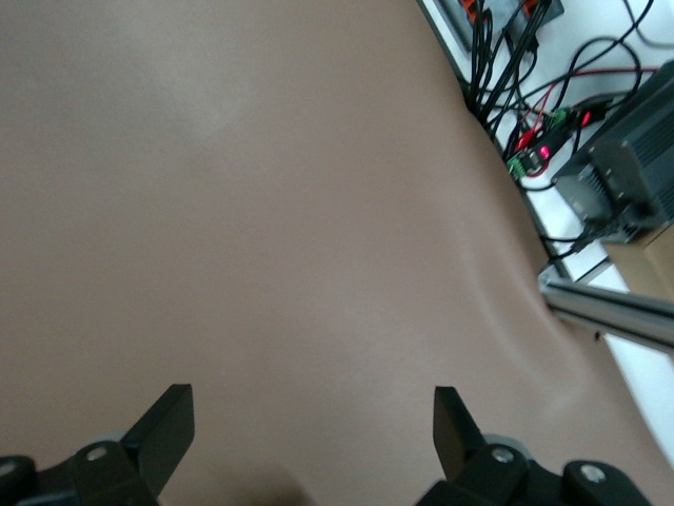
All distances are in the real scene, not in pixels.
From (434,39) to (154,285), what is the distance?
442mm

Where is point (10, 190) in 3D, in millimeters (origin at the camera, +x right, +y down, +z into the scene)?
(-348, -71, 426)

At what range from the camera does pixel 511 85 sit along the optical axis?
527mm

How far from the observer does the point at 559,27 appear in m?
0.54

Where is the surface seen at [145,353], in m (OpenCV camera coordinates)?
(-0.223, 0.110, 0.466)

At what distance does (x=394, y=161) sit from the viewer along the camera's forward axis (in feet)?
1.63

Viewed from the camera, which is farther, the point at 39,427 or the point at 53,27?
the point at 39,427

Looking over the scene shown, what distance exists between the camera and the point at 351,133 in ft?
1.59

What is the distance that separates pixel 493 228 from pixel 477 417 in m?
0.26

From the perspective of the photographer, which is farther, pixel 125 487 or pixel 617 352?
pixel 617 352

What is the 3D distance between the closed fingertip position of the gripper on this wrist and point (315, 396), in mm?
360

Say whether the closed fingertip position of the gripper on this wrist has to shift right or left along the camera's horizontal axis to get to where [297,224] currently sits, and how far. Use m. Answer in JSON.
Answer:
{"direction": "left", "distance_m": 0.040}

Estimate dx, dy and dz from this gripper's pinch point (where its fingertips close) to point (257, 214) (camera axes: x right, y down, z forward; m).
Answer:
(-0.085, -0.112, 0.308)

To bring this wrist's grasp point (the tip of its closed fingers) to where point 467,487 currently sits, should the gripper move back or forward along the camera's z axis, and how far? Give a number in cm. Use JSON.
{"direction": "back", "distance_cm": 7.4}

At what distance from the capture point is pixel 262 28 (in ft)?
1.49

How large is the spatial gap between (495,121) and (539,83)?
82 mm

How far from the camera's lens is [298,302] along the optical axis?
49.1cm

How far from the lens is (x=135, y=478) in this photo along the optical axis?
0.304 feet

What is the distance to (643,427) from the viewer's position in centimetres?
60.1

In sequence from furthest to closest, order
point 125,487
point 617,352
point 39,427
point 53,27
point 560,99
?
point 617,352
point 560,99
point 39,427
point 53,27
point 125,487

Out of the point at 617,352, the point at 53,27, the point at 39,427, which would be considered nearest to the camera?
the point at 53,27

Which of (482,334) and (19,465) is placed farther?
(482,334)

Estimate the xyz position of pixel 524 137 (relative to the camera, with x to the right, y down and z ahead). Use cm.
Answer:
(24.3, -15.8, 53.4)

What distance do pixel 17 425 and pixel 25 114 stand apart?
1.109ft

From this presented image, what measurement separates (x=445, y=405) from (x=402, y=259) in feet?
1.26

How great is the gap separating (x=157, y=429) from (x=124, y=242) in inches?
15.08

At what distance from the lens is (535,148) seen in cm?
52.8
